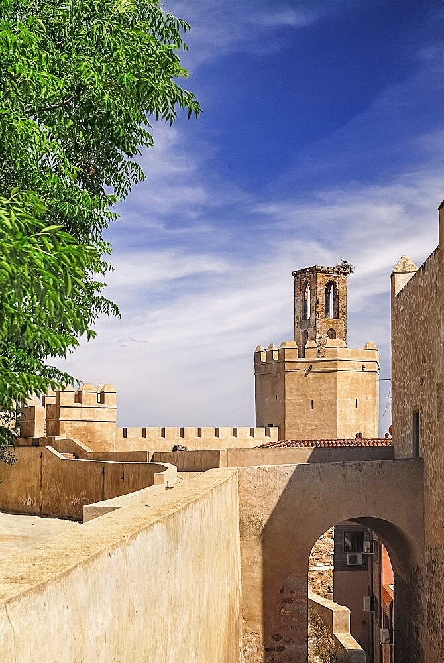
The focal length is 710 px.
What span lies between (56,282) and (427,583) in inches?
471

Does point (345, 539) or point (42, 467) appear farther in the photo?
point (345, 539)

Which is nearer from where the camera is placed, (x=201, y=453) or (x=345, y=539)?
(x=201, y=453)

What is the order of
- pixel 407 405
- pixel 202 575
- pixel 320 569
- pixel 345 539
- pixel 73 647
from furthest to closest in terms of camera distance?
1. pixel 345 539
2. pixel 320 569
3. pixel 407 405
4. pixel 202 575
5. pixel 73 647

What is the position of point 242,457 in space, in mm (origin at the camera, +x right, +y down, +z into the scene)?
(540, 3267, 18375)

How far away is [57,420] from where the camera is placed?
88.1 ft

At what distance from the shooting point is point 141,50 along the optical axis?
412 inches

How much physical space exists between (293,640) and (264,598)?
3.75ft

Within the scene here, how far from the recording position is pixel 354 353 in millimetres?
36594

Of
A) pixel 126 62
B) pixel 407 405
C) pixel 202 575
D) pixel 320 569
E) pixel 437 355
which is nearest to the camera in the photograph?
pixel 202 575

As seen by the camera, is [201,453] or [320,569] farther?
[320,569]

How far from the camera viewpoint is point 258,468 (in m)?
15.7

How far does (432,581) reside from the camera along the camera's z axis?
14.9 metres

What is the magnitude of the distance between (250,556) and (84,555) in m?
12.6

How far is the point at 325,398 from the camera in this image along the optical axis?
3606cm

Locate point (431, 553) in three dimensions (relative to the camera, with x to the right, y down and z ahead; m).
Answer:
(4.47, 4.73, 15.12)

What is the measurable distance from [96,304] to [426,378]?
811 cm

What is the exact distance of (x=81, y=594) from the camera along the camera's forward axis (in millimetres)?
3207

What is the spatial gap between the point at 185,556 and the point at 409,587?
1252 centimetres

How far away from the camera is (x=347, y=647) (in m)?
19.2

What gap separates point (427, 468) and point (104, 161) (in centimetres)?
971

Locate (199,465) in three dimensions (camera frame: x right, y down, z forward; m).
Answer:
(-0.61, 3.58, 19.02)

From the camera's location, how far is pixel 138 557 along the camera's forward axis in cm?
428
